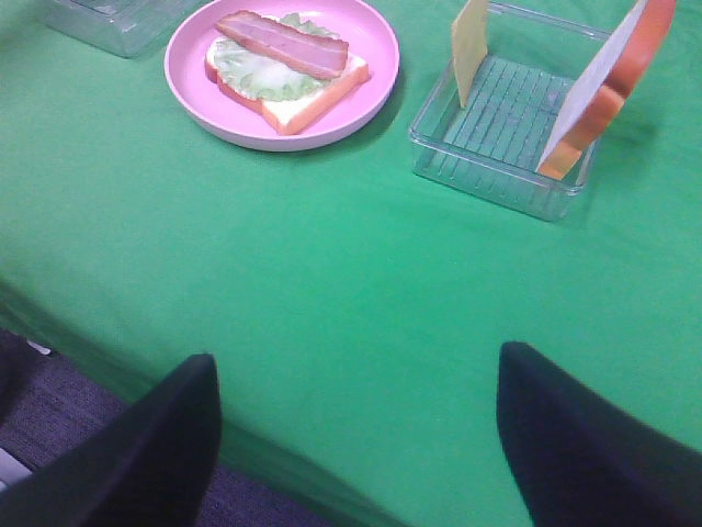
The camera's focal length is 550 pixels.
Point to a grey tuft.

can't see any grey tuft

